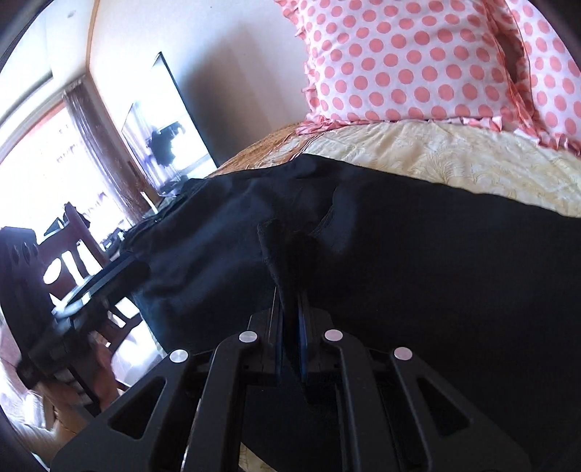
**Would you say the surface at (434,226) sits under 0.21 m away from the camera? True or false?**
True.

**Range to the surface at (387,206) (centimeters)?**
16.1 cm.

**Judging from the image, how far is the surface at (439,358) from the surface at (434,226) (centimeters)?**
9.3 cm.

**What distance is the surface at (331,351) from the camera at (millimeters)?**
72 mm.

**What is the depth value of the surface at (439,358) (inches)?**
3.2 in.

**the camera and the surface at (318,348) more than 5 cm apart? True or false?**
True.

